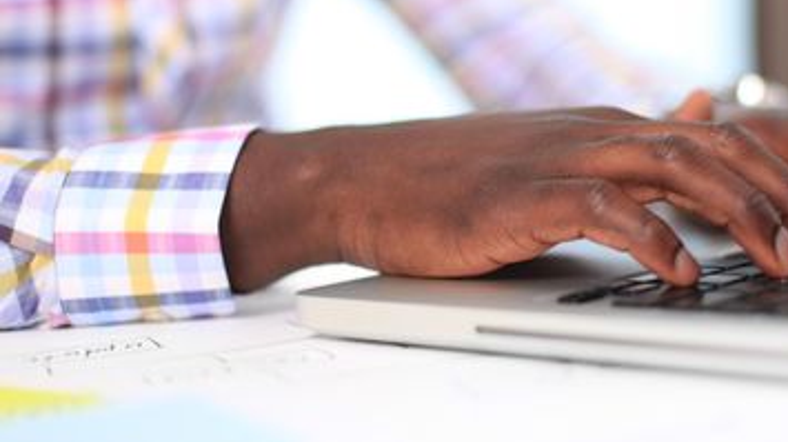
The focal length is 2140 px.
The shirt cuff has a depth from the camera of 33.0 inches.
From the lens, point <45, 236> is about 33.2 inches away.
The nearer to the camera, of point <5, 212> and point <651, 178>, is point <651, 178>.
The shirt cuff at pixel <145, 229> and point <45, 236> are 1.6 inches apart.
